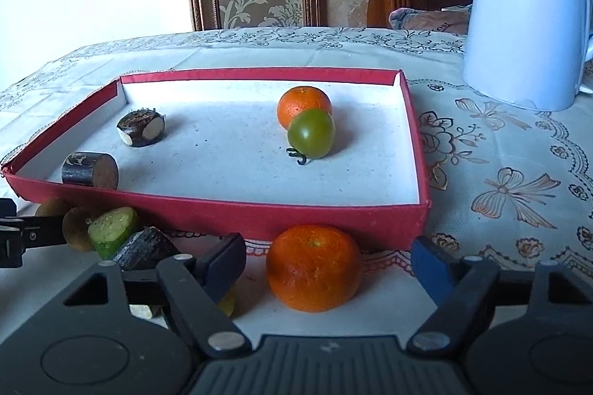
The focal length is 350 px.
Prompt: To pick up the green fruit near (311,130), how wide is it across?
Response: 0.033 m

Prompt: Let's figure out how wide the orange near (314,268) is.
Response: 0.043 m

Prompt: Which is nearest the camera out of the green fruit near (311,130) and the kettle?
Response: the green fruit

